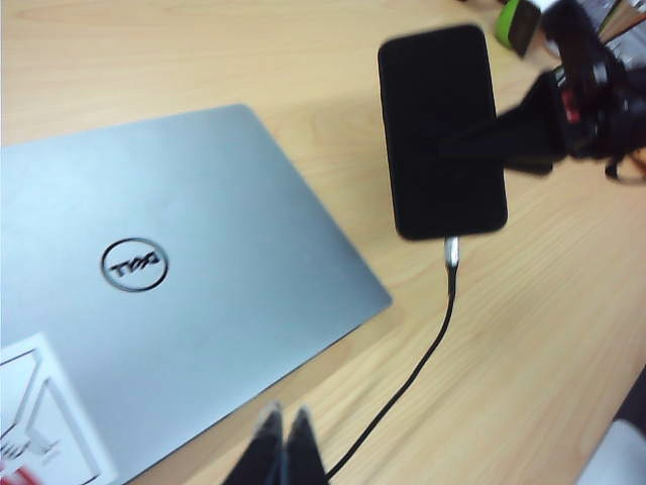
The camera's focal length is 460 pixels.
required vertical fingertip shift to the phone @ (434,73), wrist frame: up by 0.025 m
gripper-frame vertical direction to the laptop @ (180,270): down
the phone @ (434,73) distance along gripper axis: 0.293 m
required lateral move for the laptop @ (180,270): left
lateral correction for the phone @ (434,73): right
